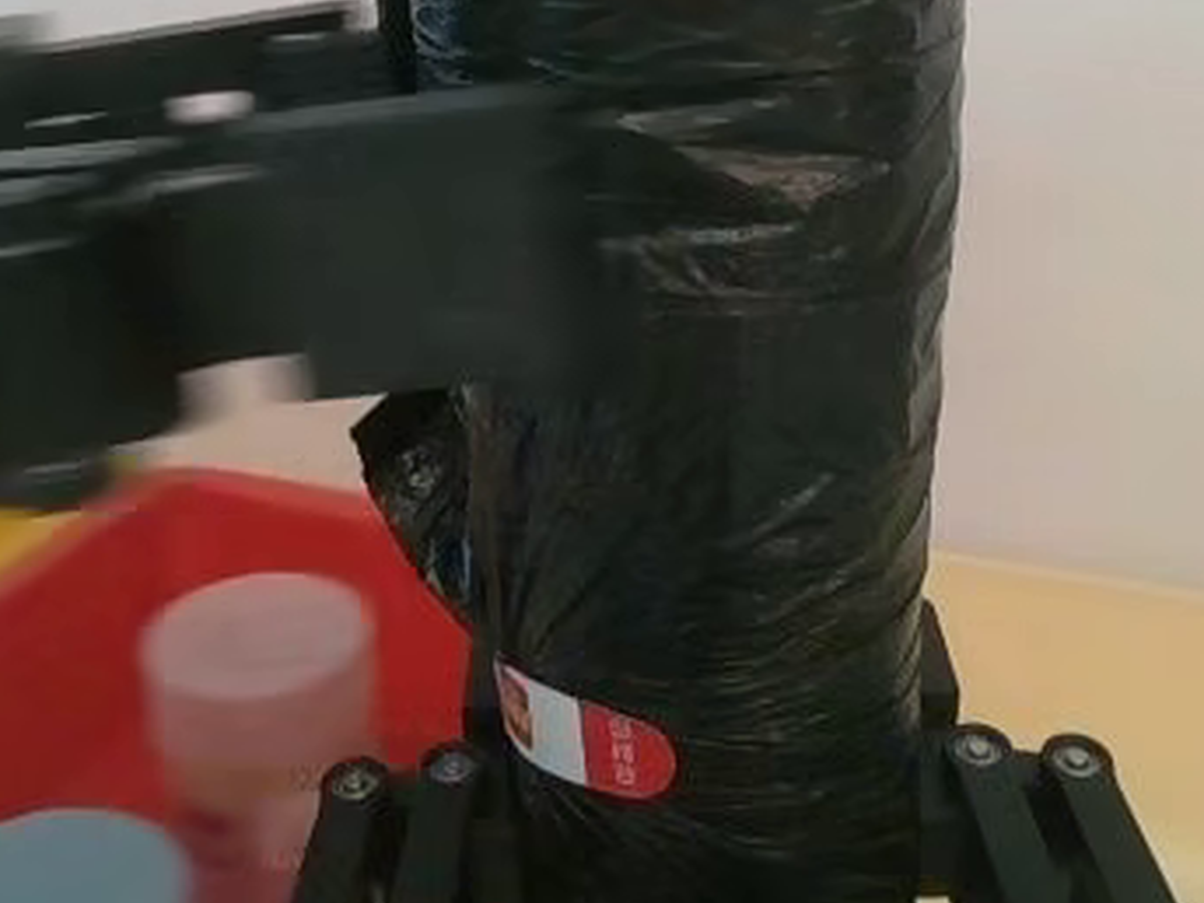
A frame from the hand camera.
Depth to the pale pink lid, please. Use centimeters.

about 30.2 centimetres

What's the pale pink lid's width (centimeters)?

about 4.9 centimetres

